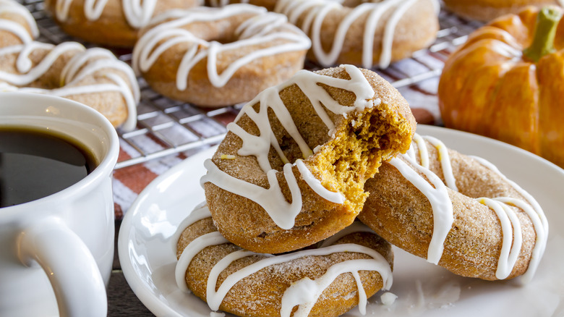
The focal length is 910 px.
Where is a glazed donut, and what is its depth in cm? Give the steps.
Pixel: (304, 158)
Endpoints: (219, 229), (390, 85)
Size in pixels = sqrt((390 - 219)^2 + (229 - 85)^2) = 224 px
Physical size: about 7.7 cm
Distance from the camera = focal length * physical size / size in pixels = 910 * 7.7 / 224 = 31.3 cm
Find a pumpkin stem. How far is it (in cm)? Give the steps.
Pixel: (544, 34)
Endpoints: (533, 61), (554, 8)
Size in pixels = sqrt((554 - 533)^2 + (61 - 8)^2) = 57 px
Physical size: about 2.7 cm
Distance from the camera = focal length * physical size / size in pixels = 910 * 2.7 / 57 = 43.1 cm
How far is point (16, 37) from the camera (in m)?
0.49
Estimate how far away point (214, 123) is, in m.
0.47
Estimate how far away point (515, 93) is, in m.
0.42
